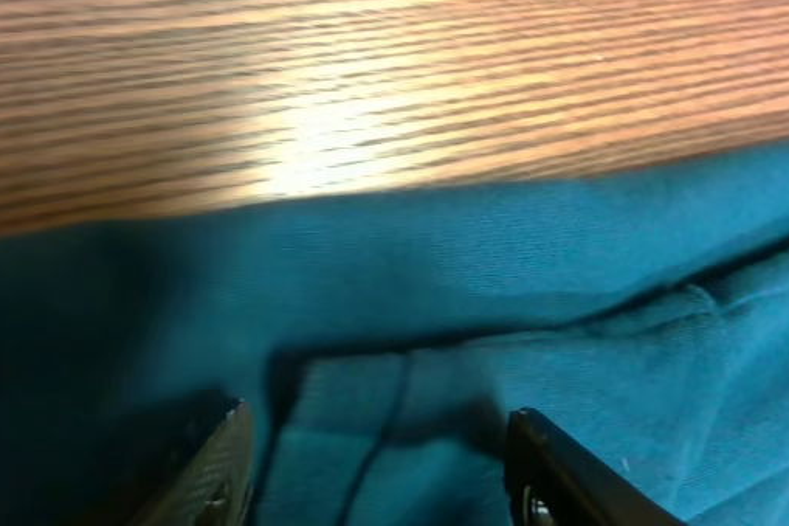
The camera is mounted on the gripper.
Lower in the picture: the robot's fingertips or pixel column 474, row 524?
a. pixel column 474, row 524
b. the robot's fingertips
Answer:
a
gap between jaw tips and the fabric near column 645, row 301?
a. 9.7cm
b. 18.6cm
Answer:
a
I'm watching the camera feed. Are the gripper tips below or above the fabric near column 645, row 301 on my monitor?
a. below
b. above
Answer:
a
